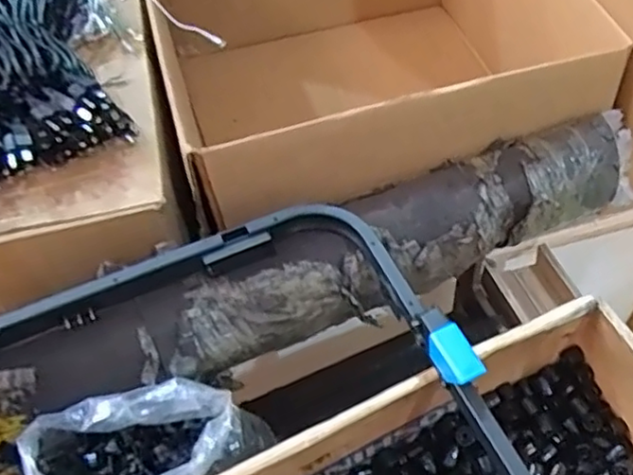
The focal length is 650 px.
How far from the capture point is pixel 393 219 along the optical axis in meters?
0.724

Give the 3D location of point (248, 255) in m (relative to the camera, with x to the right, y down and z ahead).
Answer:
(-0.065, 0.019, 0.693)

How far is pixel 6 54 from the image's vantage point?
0.789 metres

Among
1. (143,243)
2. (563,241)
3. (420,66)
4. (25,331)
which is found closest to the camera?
(25,331)

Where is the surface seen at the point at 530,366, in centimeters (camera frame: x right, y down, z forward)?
(24.4, 14.7, 70.2)

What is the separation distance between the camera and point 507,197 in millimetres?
739

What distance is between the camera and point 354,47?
1240 mm

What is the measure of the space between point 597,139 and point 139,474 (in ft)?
2.053

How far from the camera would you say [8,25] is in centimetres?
83.9

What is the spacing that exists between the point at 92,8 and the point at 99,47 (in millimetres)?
48

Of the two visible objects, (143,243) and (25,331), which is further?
(143,243)

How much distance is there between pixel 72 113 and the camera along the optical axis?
2.349 ft

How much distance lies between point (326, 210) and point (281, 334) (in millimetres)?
140

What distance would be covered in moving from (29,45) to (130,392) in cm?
40.0

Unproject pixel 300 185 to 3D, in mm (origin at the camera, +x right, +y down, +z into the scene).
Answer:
(-13, -57, 742)

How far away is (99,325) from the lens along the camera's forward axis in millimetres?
677

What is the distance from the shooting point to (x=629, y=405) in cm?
66.5

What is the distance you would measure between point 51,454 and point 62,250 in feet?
0.653

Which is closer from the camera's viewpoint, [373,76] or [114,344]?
[114,344]

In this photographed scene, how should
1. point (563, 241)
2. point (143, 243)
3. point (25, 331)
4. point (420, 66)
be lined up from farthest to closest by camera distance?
1. point (420, 66)
2. point (563, 241)
3. point (143, 243)
4. point (25, 331)

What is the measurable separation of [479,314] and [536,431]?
9.58 inches

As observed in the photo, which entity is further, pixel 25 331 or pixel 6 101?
pixel 6 101

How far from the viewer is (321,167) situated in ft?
2.389
